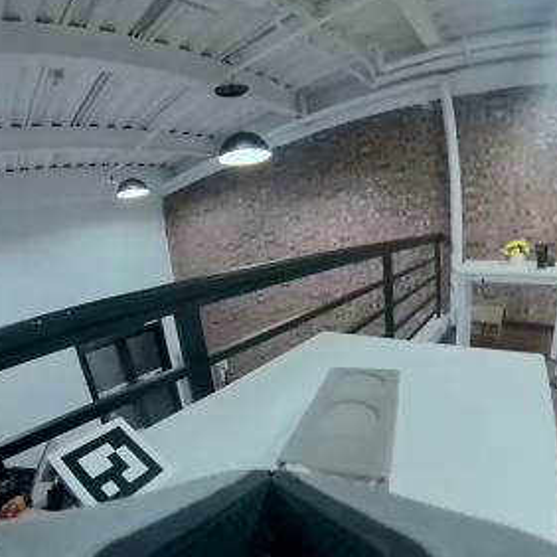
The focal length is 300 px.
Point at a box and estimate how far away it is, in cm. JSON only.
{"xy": [348, 419], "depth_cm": 34.5}
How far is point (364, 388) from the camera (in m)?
0.413
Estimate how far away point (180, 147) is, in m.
3.680
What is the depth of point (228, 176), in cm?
413.1
